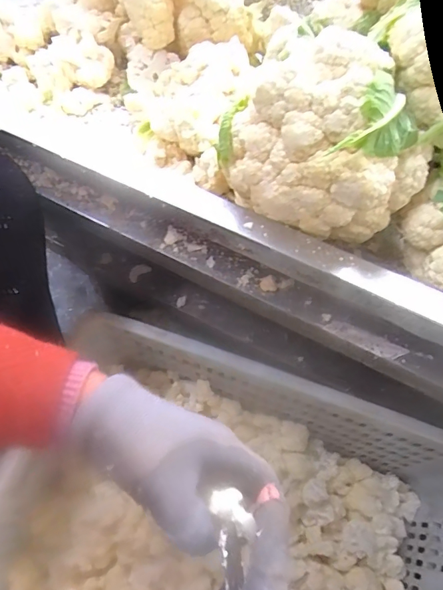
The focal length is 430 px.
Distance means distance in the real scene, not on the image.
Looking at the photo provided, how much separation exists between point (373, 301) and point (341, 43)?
190 millimetres

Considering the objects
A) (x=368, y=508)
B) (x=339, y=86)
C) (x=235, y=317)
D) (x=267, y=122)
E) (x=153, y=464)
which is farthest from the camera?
(x=368, y=508)

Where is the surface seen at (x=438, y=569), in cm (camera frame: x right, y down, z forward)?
(26.2, 33.2, 52.2)

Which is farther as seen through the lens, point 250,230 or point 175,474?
point 250,230

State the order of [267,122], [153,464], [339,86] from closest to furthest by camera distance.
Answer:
1. [153,464]
2. [339,86]
3. [267,122]

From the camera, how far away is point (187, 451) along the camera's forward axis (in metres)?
0.252

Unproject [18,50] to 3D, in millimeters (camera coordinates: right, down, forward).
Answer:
(-248, -300, 529)

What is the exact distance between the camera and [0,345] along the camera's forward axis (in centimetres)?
26.2

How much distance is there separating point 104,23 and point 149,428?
51.3cm

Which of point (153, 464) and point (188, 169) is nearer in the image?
point (153, 464)

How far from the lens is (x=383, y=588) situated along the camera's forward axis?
58.6 centimetres

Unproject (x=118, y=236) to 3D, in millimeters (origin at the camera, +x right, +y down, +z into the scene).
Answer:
(-107, -61, 449)

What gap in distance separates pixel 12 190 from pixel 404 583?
67.3cm

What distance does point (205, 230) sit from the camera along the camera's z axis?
14.52 inches

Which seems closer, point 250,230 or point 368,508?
point 250,230

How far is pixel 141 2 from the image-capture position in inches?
19.60

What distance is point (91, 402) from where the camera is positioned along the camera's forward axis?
25.4 cm

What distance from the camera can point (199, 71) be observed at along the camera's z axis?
493 mm

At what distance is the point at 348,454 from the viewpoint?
2.079 feet

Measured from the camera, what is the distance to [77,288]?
2.082 ft

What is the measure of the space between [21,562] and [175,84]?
58.7 centimetres

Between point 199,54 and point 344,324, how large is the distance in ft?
1.141

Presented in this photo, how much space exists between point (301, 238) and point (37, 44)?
426 millimetres
